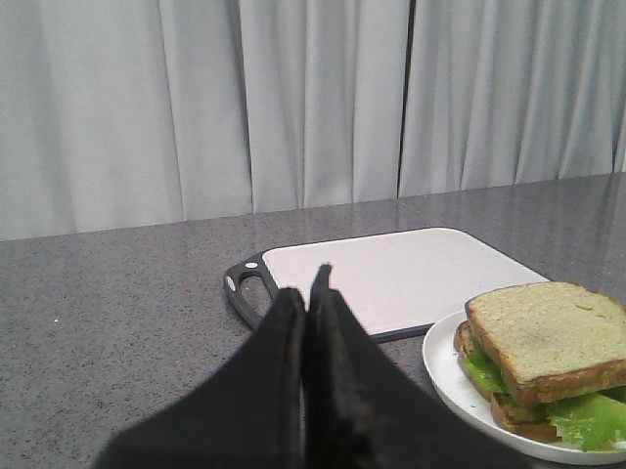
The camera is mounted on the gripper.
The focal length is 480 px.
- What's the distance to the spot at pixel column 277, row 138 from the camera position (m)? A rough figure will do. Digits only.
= 0.80
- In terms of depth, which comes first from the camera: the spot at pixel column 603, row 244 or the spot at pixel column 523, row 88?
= spot at pixel column 603, row 244
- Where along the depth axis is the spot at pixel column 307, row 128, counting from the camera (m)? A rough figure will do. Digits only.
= 0.81
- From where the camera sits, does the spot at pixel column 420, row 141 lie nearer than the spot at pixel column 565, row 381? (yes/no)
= No
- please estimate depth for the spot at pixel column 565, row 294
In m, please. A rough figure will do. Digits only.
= 0.40
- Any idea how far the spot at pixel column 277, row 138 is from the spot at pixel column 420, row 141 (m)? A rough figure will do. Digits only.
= 0.28
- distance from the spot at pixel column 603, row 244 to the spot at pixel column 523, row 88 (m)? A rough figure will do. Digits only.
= 0.38
